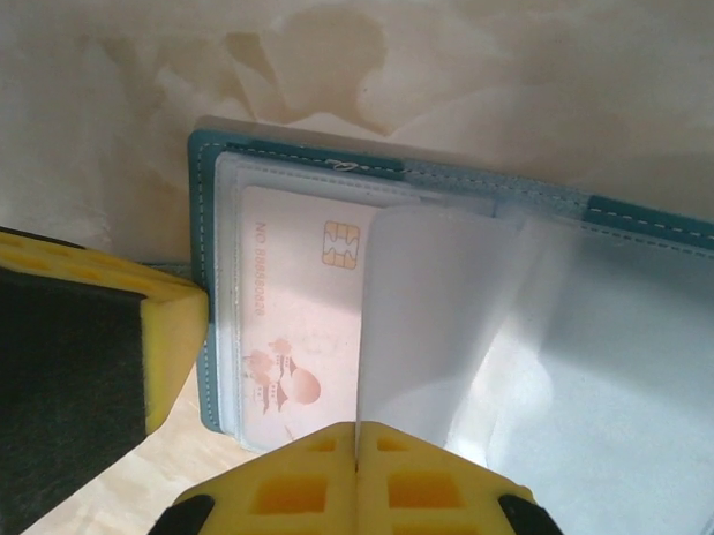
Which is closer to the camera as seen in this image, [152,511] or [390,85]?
[390,85]

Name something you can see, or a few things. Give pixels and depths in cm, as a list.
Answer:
- pale card [297,326]: 13.0 cm
- holder [203,223]: 12.7 cm
- translucent sleeve leaf [435,326]: 11.9 cm

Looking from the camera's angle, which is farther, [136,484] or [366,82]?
[136,484]

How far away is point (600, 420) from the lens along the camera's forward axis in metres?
0.116

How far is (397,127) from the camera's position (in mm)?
109

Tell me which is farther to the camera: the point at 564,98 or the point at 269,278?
the point at 269,278

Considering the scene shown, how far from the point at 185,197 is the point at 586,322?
0.113 m

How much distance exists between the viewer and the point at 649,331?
0.106 m

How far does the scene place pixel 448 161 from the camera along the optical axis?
0.358 feet

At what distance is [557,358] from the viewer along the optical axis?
114mm

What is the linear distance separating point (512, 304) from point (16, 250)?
0.116m

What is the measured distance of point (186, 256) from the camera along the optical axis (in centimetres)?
13.9

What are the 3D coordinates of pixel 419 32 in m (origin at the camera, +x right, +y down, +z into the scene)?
(0.014, -0.052, 0.100)

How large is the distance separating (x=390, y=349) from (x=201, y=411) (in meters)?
0.078

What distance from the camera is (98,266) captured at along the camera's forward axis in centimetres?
11.3

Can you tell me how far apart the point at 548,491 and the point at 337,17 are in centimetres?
13.5

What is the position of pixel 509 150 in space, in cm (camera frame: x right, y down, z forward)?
(3.5, -2.7, 10.5)

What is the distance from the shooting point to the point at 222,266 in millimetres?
129
